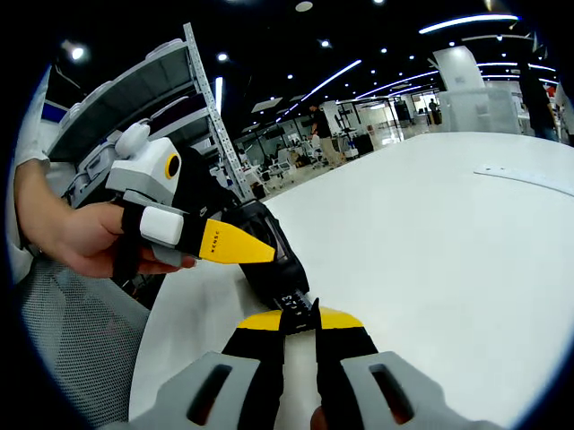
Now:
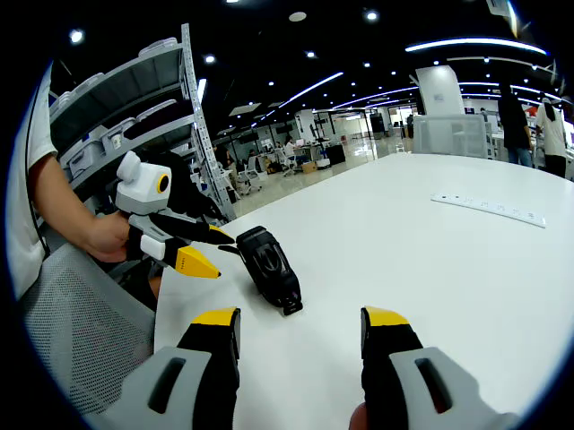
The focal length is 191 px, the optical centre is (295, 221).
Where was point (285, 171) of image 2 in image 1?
[314, 164]
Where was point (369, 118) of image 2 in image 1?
[394, 106]
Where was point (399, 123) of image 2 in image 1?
[424, 109]
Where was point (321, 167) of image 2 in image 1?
[349, 157]
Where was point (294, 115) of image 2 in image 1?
[318, 107]
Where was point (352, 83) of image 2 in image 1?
[372, 71]
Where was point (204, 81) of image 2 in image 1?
[220, 79]
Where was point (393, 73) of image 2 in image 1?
[411, 57]
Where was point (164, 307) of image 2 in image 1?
[159, 304]
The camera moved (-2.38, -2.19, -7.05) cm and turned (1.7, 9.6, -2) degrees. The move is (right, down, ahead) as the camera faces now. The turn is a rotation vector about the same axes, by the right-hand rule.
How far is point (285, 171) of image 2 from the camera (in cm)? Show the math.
Match in image 1: (314, 164)
Lens distortion: small
Without the rotation = (314, 164) rotated by (-1.7, -9.6, 2) degrees = (284, 170)
Shift in x = 284 − 285 = -1 px, too small to triangulate
Depth ≈ 505.5 cm
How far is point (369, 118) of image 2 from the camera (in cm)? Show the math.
Match in image 1: (394, 106)
Lens distortion: too large to triangulate
Depth ≈ 481.6 cm
